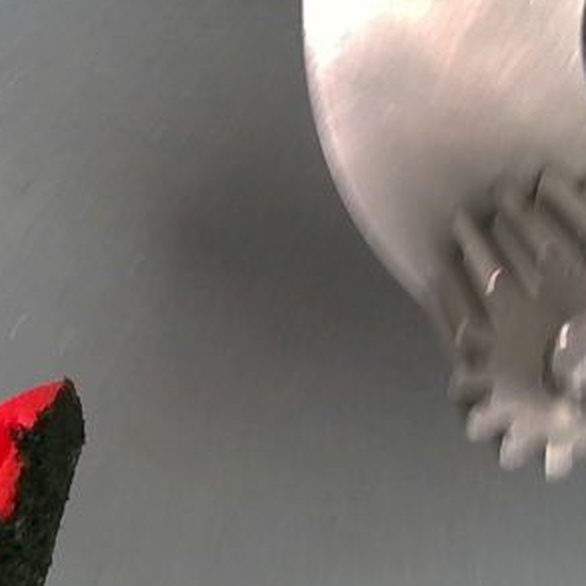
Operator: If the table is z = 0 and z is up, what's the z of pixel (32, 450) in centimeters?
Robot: 6 centimeters
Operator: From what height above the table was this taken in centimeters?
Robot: 12 centimeters
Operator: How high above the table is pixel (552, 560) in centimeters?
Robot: 0 centimeters
